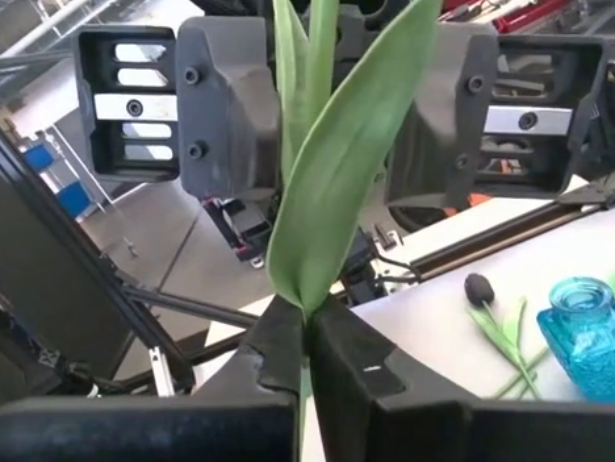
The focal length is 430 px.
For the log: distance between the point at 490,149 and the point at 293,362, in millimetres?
129 mm
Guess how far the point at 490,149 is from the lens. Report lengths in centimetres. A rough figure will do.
16 cm
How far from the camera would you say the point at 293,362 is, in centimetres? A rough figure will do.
7 cm
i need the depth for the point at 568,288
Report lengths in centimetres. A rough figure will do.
40 cm
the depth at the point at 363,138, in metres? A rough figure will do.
0.09 m
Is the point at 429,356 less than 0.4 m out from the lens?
no
